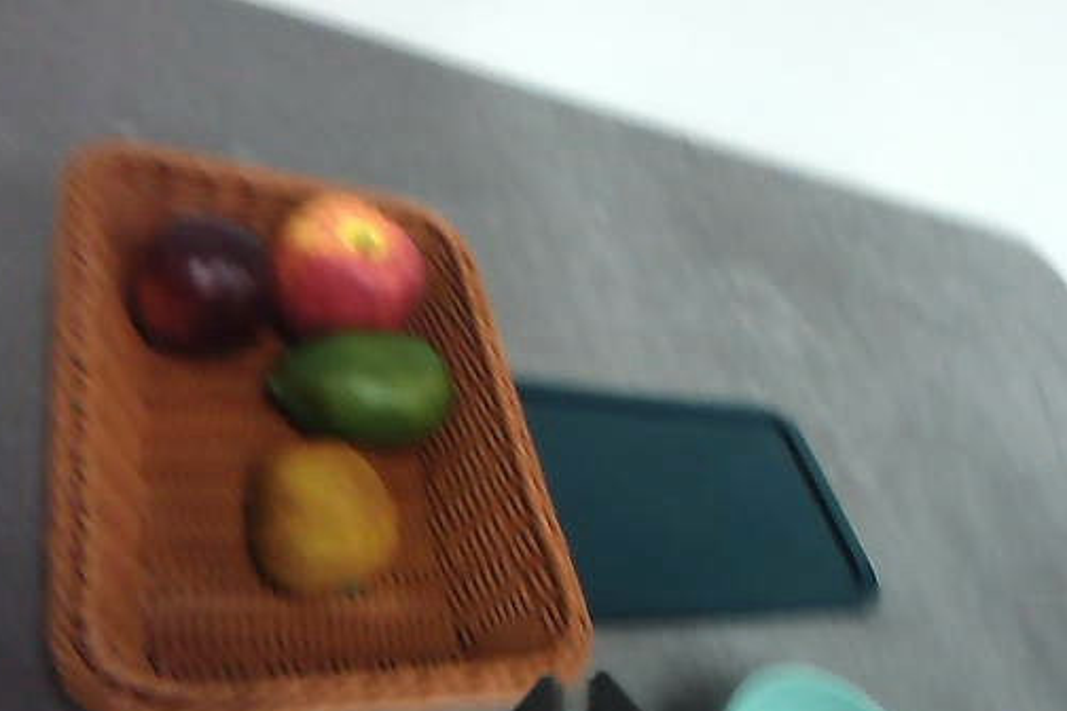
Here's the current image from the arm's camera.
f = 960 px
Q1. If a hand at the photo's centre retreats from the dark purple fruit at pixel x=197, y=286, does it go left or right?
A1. right

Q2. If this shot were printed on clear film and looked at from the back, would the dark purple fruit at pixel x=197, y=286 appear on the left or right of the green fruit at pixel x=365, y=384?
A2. right

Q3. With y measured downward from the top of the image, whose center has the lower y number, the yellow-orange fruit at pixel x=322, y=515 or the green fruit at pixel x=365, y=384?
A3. the green fruit

